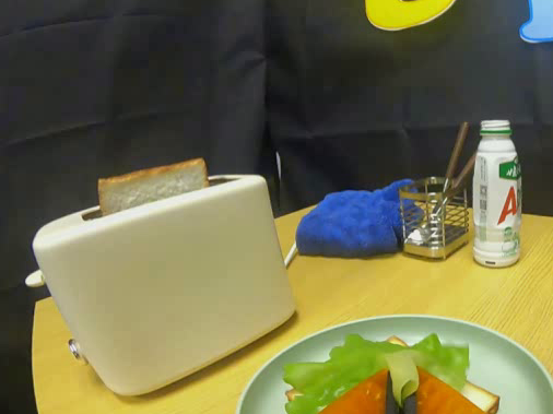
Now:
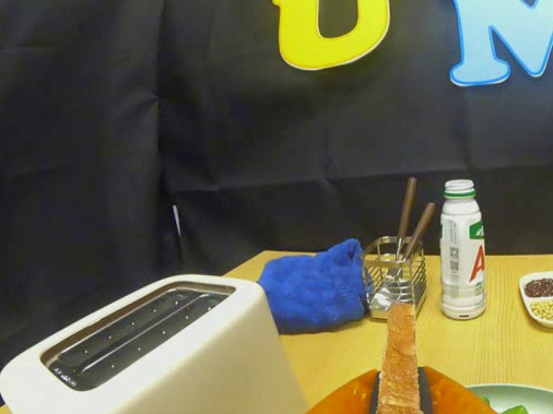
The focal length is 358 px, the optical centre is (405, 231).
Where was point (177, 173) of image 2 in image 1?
[279, 122]
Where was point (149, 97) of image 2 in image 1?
[257, 57]
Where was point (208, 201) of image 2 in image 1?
[304, 148]
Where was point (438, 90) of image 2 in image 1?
[509, 46]
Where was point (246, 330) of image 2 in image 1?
[227, 206]
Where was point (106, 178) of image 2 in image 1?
[211, 125]
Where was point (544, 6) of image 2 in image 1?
out of view
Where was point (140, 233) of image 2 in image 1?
hidden
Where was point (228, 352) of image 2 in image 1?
[203, 220]
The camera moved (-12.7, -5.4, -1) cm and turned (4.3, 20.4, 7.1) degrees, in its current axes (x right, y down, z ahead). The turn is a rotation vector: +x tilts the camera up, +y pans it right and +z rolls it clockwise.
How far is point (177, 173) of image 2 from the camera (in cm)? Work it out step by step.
In image 1: (279, 122)
Lens distortion: too large to triangulate
Depth ≈ 84.7 cm
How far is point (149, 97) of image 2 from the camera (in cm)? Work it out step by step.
In image 1: (257, 57)
Lens distortion: too large to triangulate
Depth ≈ 77.6 cm
